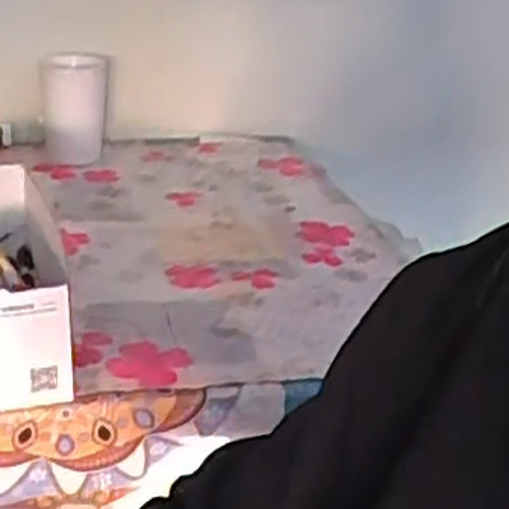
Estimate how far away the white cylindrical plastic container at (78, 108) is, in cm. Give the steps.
Endpoints: (74, 52), (74, 164)
True span ≈ 13.6 cm
Apparent span = 164 - 52 = 112 px
Focal length ≈ 960 px
Depth = focal length * true span / apparent span = 960 * 13.6 / 112 = 116.6 cm
